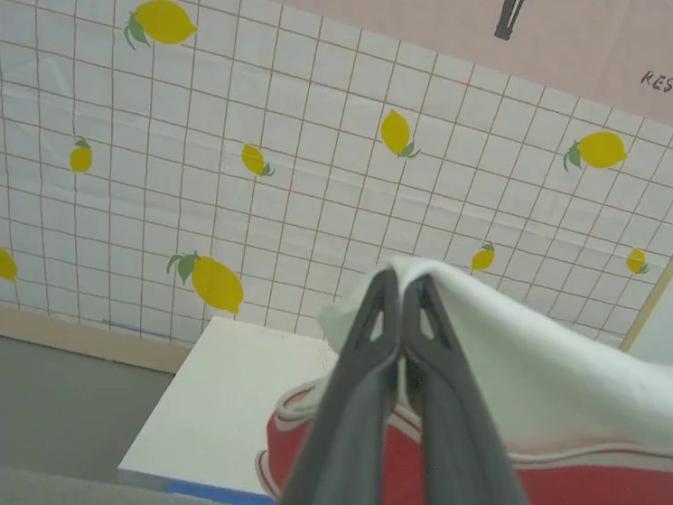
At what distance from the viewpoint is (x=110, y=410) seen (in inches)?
28.39

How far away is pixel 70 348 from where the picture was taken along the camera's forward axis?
2.645 feet

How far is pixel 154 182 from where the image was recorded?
2.160 ft

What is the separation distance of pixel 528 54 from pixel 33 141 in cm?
67.9

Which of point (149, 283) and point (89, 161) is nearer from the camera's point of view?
point (89, 161)

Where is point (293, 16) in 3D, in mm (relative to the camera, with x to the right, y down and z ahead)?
(-53, -290, 548)

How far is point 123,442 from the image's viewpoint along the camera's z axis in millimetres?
677

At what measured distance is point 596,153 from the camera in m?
0.583

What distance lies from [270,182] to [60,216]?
12.82 inches

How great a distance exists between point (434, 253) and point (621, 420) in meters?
0.543

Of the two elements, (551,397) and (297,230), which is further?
(297,230)

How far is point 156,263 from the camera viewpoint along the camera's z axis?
717mm

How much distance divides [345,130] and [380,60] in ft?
0.329

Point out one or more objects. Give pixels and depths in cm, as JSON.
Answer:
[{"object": "white box", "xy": [215, 405], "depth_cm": 59.0}, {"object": "white sleeve", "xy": [576, 386], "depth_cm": 12.9}]

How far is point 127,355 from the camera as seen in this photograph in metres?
0.800

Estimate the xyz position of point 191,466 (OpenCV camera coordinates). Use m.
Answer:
(-0.161, 0.239, 0.507)

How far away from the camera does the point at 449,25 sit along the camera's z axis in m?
0.537
